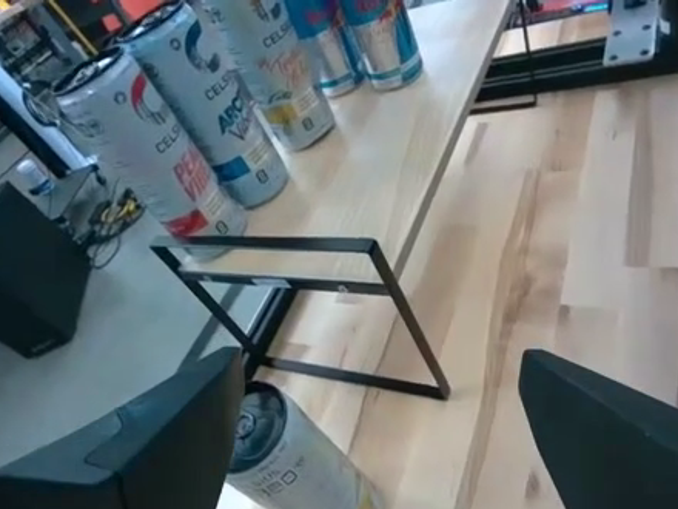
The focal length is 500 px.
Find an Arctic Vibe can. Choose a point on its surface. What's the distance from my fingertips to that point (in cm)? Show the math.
Where the fingertips would meet: pixel (383, 369), depth ≈ 11.0 cm
Arctic Vibe can: pixel (176, 53), depth ≈ 33.3 cm
Forward = object depth - fingertip depth = 33.3 - 11.0 = 22.3 cm
Right of the fingertips ≈ -11.8 cm
Down from the fingertips ≈ -17.3 cm
Straight-line distance = √(forward² + right² + down²) = √(22.3² + (-11.8)² + (-17.3)²) = 30.6 cm
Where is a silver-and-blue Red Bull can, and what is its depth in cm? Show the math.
Location: (385, 30)
Edge pixels: (360, 47), (412, 30)
Apparent span = √((412 - 360)² + (47 - 30)²) = 55 px
Actual span ≈ 4.8 cm
Distance from the camera = focal length × actual span / apparent span = 500 × 4.8 / 55 = 43.6 cm
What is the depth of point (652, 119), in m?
0.51
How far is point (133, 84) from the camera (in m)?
0.31
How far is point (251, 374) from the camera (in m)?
0.51
